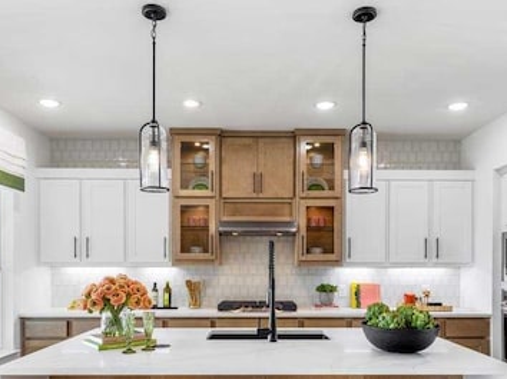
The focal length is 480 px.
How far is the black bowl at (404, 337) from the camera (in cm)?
214.8
